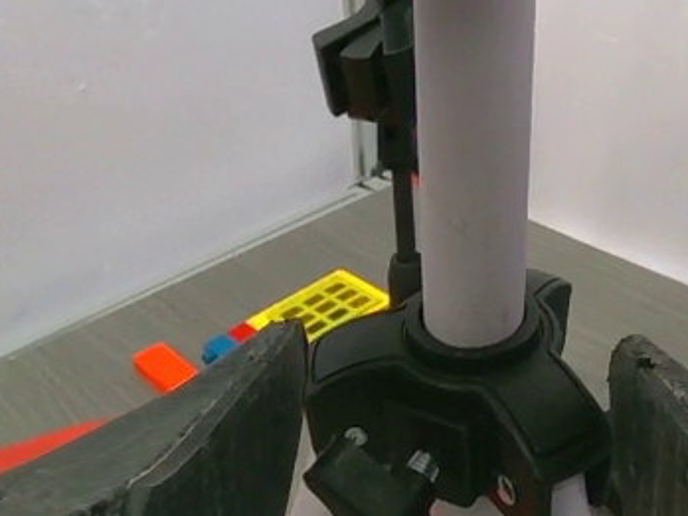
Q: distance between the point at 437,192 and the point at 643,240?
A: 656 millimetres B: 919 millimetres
A
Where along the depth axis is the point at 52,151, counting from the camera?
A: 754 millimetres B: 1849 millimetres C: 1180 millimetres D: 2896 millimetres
A
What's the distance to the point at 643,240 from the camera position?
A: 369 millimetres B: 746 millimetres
B
